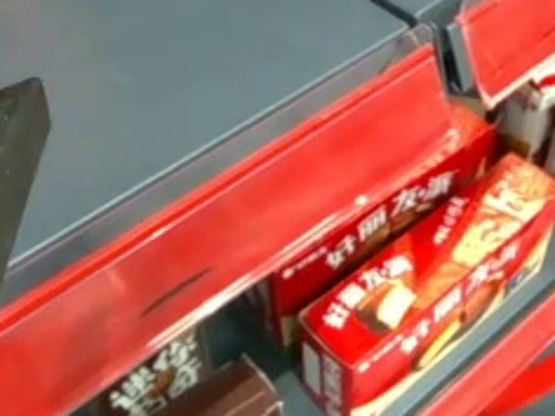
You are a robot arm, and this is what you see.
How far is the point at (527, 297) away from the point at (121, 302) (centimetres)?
~51 centimetres
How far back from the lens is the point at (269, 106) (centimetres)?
~26 centimetres
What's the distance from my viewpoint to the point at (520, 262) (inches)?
~26 inches
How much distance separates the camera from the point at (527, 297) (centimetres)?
~68 centimetres
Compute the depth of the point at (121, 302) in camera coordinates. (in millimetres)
~243 millimetres
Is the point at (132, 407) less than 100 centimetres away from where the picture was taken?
yes
